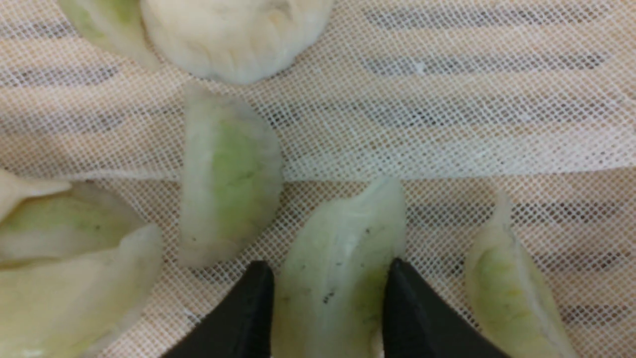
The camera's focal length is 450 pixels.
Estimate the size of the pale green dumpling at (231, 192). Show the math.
Actual size ≈ 4.2 cm
Edge pixels: (229, 259), (235, 98)
Size in the image = sqrt((235 - 229)^2 + (259 - 98)^2) = 161 px
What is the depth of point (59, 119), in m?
0.129
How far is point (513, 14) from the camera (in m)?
0.128
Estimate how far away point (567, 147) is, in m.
0.124
